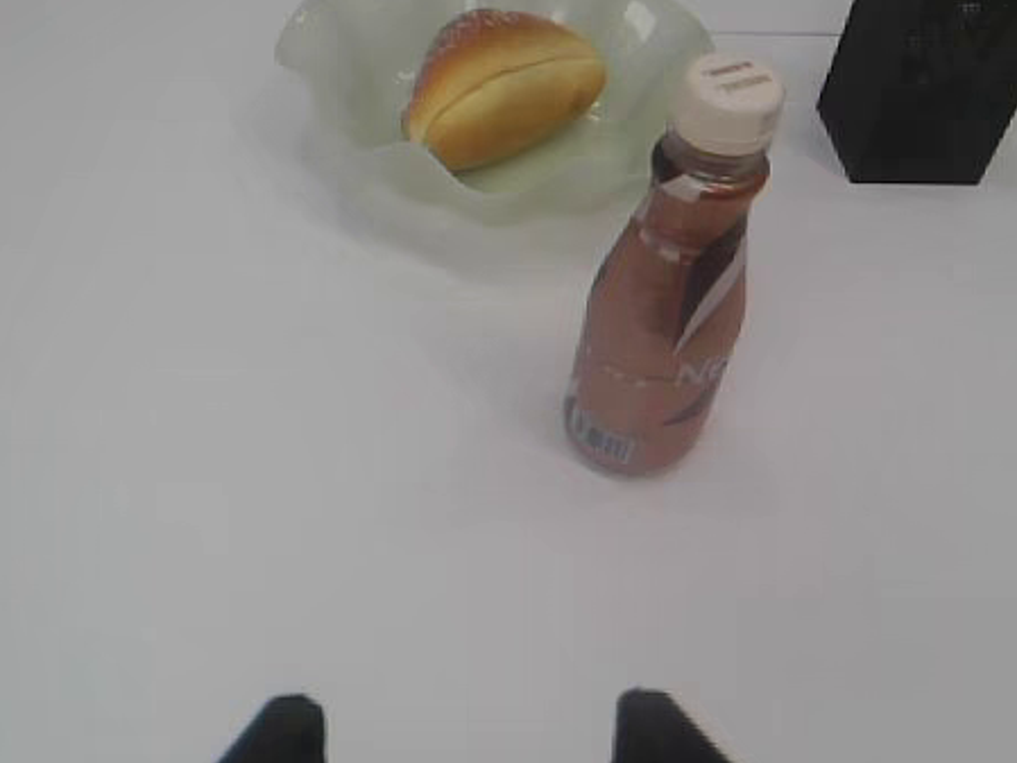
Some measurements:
> To centre the bottle at (664,304) in the photo, should the bottle at (664,304) be slid left or right, as seen from the camera?
Options: left | right
left
> Should someone behind the camera, looking the same way, grab the bottle at (664,304) with their left or right hand if they want to reach across their body?
Options: right | left
left
